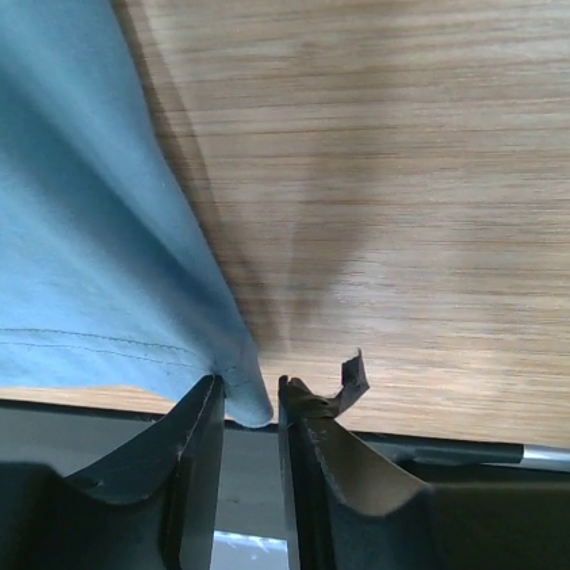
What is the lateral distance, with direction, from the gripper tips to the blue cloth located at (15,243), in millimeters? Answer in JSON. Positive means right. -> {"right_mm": -62}
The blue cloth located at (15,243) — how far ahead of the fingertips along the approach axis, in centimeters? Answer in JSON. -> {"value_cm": 2.4}
